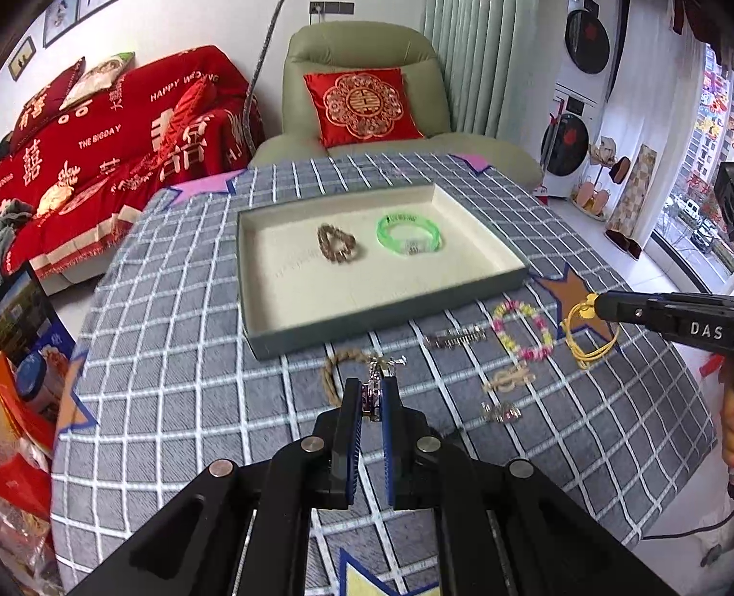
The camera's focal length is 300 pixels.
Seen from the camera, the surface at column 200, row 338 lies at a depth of 9.7 inches.
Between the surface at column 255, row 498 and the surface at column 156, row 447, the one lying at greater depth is the surface at column 156, row 447.
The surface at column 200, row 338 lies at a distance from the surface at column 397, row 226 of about 10.6 inches.
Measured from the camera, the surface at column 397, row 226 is 14.9 inches away.
